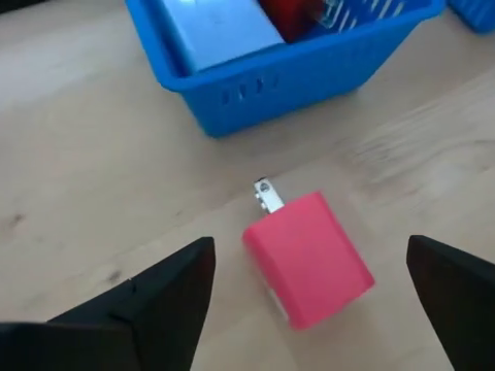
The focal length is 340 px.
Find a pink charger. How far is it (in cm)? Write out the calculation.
Location: (319, 277)
Edge pixels: (260, 267), (339, 222)
Apparent size = √((339 − 260)² + (267 − 222)²) = 91 px
True size ≈ 3.1 cm
Depth = focal length × true size / apparent size = 340 × 3.1 / 91 = 11.6 cm
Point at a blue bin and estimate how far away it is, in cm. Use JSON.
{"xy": [238, 94], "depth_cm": 13.0}
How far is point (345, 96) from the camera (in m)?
0.18
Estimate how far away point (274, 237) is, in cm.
11.0
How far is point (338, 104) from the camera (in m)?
0.17
